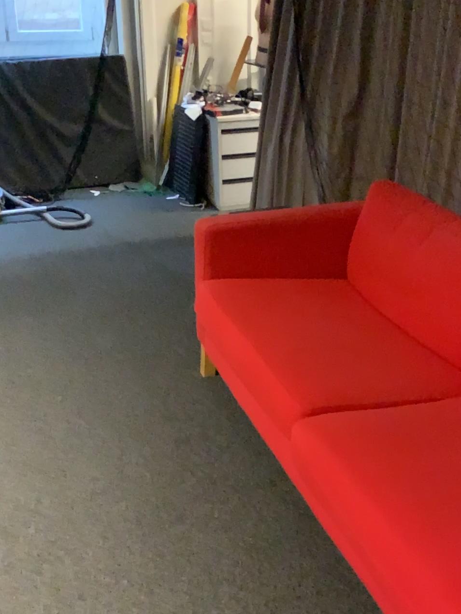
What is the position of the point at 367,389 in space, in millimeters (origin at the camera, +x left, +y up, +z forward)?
(-381, -228, 2105)

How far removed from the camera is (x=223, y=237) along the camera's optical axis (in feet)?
9.00

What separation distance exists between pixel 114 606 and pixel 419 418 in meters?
0.91

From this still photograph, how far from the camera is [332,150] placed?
11.9 ft

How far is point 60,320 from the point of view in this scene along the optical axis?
3492 millimetres

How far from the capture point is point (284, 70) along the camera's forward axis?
3.95 m

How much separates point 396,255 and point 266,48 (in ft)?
6.36

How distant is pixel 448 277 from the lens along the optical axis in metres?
2.35

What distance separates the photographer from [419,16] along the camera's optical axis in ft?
10.1

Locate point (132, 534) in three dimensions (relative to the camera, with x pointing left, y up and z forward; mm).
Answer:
(275, -642, 2179)

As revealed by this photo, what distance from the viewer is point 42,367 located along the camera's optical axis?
10.1 ft

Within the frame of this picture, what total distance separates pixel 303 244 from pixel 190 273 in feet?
3.52

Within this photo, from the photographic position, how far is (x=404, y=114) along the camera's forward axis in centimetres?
328

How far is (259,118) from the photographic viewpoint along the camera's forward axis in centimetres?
419

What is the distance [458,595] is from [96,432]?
61.0 inches

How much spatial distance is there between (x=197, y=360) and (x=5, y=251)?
69.9 inches

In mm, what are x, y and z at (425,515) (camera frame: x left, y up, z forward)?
(-411, -439, 1589)

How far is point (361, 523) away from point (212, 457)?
0.95 m
